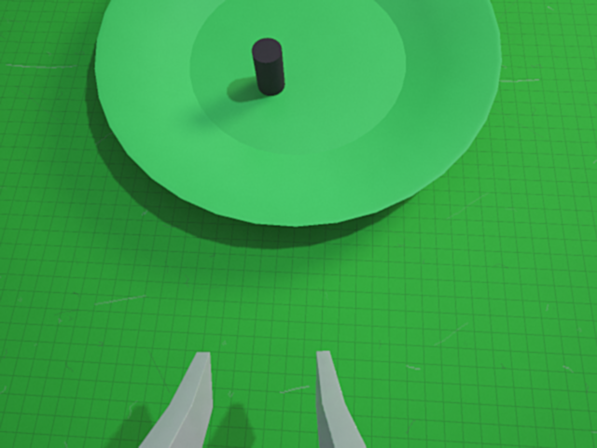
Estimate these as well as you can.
Operator: Which lies at a shorter distance from the camera: the plate at pixel (331,116) or pixel (507,353)? Reply in plain English.
Robot: Pixel (507,353), it seems.
Operator: Which lies at a shorter distance from the camera: pixel (394,357) or pixel (83,189)? Reply in plain English.
Robot: Pixel (394,357), it seems.
Operator: Which lies at a shorter distance from the camera: pixel (403,22) or the cap at pixel (269,66)? Reply in plain English.
Robot: The cap at pixel (269,66), it seems.
Operator: Which lies at a shorter distance from the camera: pixel (565,203) or pixel (14,49)? Reply in plain English.
Robot: Pixel (565,203), it seems.
Operator: How far does the camera sit from pixel (283,97)? Report lengths in cm. No need to be exact. Reply in plain English.
Robot: Estimated at 27 centimetres.
Operator: distance the plate at pixel (331,116) and pixel (394,357)
Report lengths in cm. No need to be exact. Reply in plain English.
Robot: They're about 14 centimetres apart.
